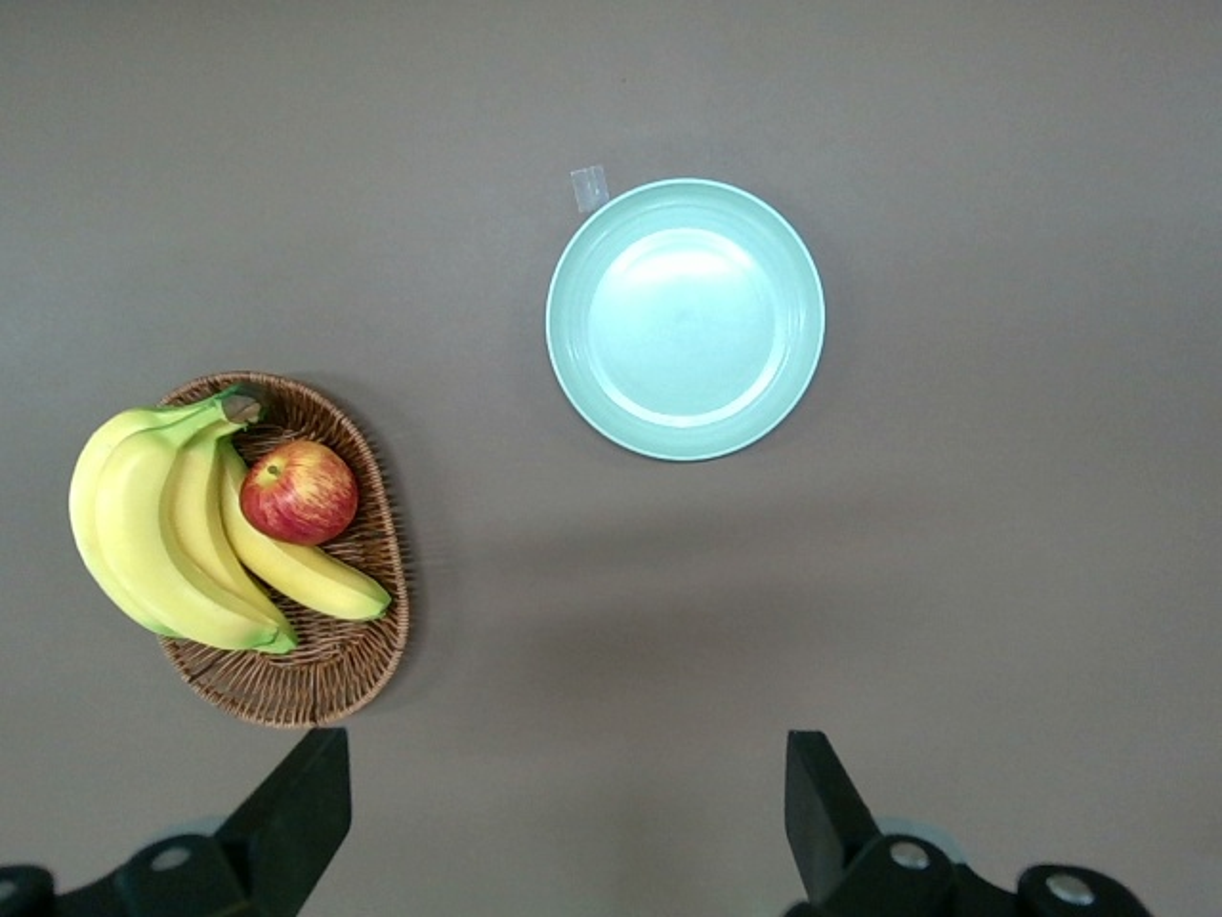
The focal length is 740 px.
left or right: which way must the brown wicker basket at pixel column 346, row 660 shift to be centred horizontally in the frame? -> right
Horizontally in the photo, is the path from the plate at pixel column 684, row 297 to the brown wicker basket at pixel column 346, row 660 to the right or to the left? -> left
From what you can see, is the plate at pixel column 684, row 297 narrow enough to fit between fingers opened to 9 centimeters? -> No.
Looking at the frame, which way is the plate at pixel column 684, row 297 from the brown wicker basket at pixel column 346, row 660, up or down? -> up
